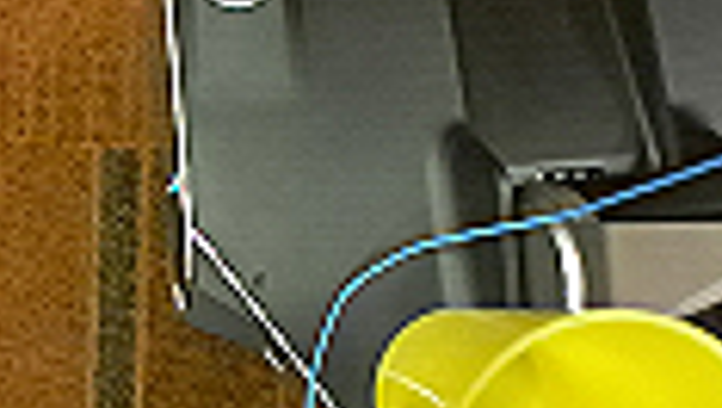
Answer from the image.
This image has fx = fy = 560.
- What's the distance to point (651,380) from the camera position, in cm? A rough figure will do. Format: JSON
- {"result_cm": 15}
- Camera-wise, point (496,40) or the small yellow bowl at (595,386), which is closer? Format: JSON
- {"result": "small yellow bowl at (595,386)"}
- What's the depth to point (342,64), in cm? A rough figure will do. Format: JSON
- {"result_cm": 44}
